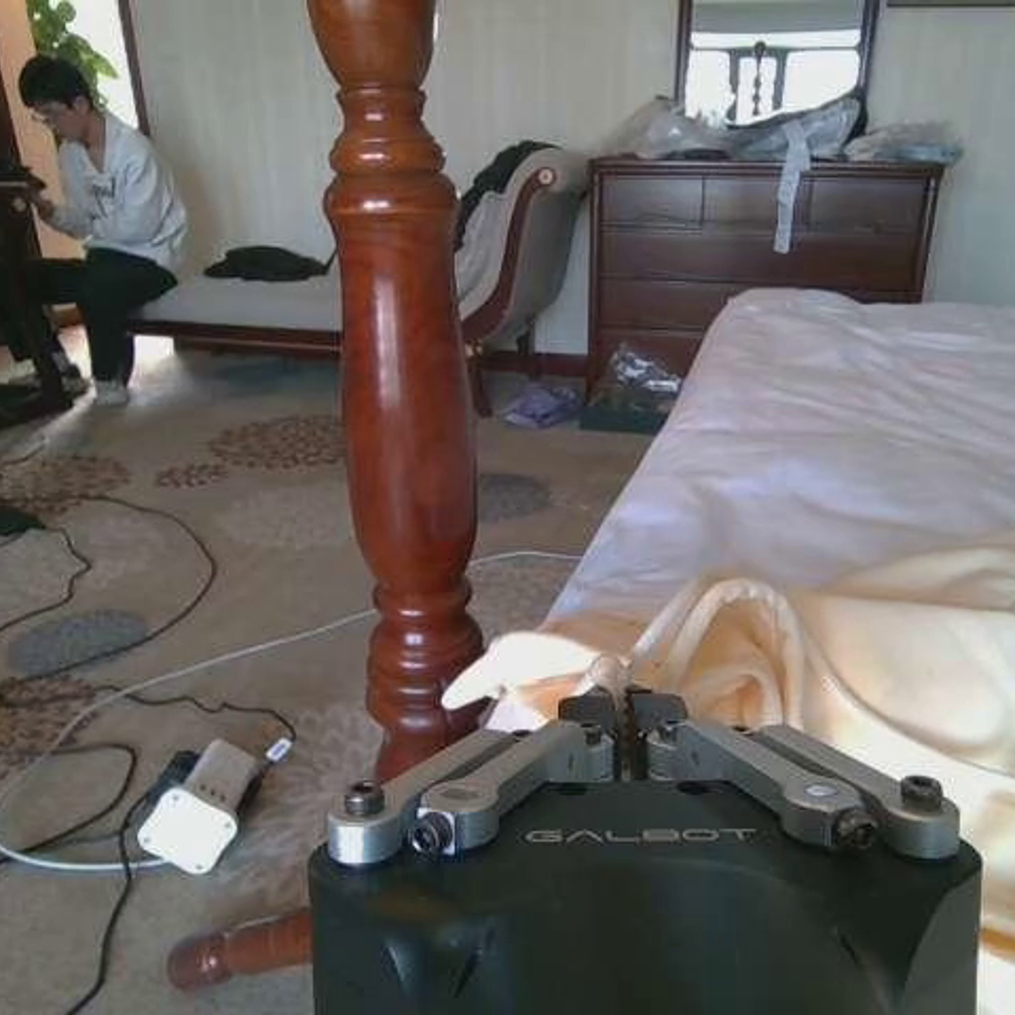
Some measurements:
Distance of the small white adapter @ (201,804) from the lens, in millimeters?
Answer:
1043mm
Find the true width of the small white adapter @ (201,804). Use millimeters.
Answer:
95mm
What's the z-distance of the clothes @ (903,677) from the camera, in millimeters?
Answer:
269mm
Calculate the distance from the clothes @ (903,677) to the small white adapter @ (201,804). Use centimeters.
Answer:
101.1cm
